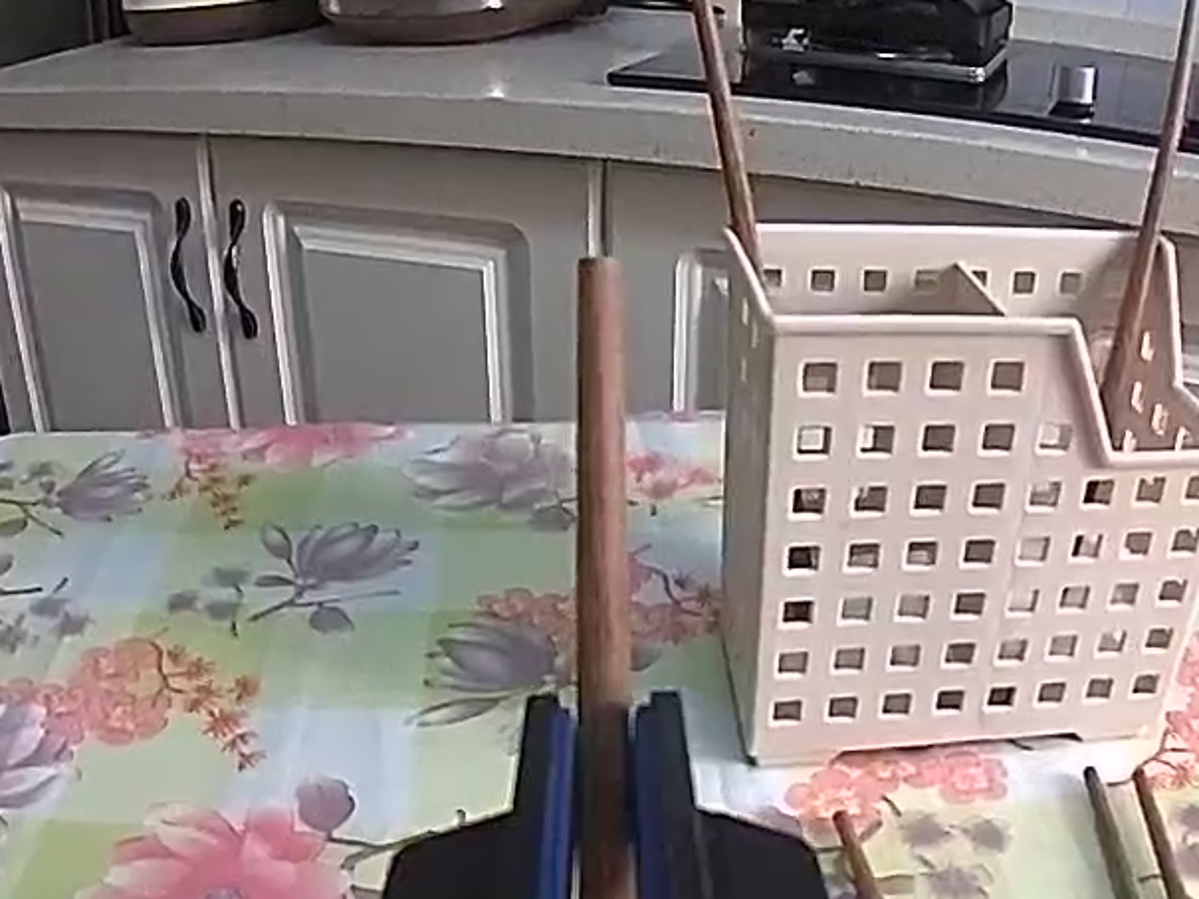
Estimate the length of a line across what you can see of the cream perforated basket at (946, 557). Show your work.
Real size ~ 16.2 cm
Opposite edges: (984, 228), (984, 739)
Size in pixels = 739 - 228 = 511 px
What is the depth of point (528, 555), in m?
0.481
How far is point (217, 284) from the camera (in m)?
1.090
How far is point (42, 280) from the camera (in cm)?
119.4
